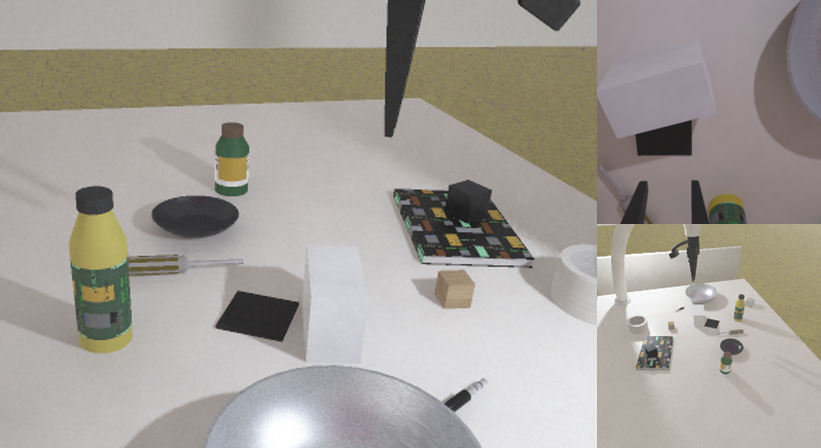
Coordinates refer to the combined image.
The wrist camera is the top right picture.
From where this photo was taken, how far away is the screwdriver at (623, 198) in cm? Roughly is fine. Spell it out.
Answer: forty centimetres
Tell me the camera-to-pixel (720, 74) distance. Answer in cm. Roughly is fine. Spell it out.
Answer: thirty-four centimetres
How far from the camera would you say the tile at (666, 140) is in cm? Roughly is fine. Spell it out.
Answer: thirty-seven centimetres
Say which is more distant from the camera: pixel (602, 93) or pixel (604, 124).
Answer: pixel (604, 124)
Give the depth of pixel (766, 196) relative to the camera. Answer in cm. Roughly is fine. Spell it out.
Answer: forty-three centimetres
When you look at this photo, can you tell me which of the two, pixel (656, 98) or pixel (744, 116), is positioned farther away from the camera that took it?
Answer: pixel (744, 116)
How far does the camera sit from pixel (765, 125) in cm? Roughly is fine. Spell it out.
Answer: thirty-seven centimetres
